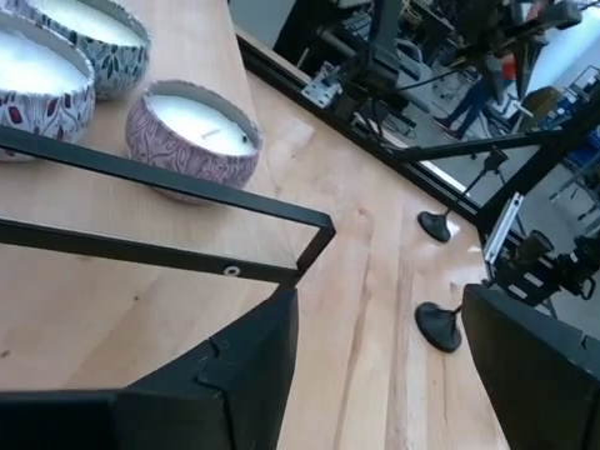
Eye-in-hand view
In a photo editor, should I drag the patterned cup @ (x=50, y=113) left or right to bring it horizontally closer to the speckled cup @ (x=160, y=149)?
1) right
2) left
1
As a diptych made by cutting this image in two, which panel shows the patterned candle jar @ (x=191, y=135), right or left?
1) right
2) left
2
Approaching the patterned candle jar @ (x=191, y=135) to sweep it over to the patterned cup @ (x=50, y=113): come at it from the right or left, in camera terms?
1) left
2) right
2
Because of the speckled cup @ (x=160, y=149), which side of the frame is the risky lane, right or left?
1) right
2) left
2
